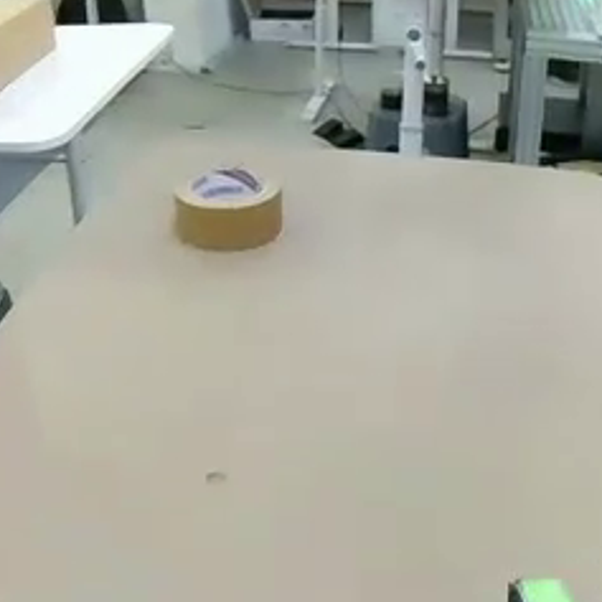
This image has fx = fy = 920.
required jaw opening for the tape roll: 11cm.
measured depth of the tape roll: 89cm.
